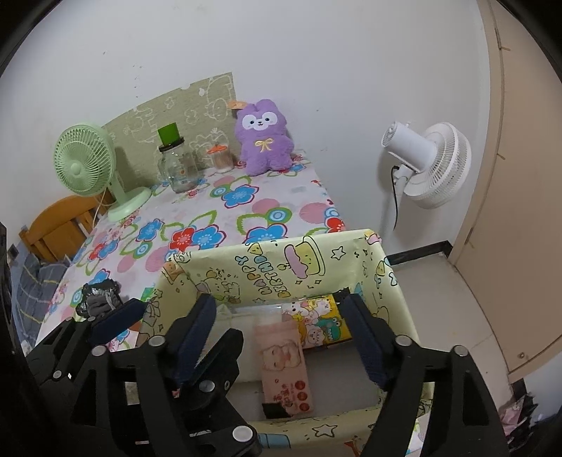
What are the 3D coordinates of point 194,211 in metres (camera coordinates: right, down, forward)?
(-0.183, -0.063, 0.440)

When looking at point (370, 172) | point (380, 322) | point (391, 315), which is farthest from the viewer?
point (370, 172)

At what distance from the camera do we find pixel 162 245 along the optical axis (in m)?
0.371

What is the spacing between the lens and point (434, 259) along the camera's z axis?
1.066m

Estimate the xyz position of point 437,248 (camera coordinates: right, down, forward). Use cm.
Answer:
(94.8, 4.1, 104.5)

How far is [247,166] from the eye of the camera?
1.668 feet

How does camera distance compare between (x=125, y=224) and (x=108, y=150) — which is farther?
(x=125, y=224)

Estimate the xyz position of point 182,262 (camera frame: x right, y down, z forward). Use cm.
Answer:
(-9.1, 2.0, 18.8)

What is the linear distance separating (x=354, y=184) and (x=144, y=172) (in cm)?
73.9

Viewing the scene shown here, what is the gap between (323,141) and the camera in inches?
24.45

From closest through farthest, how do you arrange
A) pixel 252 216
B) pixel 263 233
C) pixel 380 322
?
pixel 380 322
pixel 263 233
pixel 252 216

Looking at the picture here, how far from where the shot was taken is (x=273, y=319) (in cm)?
20.1

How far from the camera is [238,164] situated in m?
0.604

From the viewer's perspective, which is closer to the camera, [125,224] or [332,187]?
[125,224]

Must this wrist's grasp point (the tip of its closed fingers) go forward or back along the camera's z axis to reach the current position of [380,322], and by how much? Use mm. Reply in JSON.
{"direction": "back", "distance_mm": 44}

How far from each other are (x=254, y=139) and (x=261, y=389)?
19.68 inches

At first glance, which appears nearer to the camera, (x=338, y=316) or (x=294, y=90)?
(x=338, y=316)

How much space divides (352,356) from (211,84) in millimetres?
674

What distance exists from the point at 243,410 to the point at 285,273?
0.139m

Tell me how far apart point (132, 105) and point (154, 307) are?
2.166ft

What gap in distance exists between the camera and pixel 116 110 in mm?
445

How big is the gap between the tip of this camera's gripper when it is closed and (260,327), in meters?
0.077

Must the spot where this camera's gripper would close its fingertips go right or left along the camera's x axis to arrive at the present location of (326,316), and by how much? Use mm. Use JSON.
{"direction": "right", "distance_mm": 41}

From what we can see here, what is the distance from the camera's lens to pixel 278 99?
20.65 inches

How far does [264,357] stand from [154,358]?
125mm

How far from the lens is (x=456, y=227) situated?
0.914m

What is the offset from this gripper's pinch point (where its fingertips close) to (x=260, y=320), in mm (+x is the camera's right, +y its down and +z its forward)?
(-19, 41, 72)
